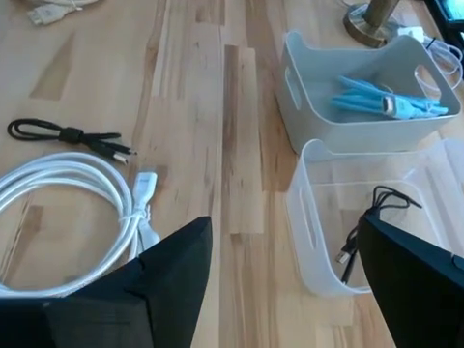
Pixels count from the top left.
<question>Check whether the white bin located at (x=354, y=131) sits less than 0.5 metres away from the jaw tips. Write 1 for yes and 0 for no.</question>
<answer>1</answer>
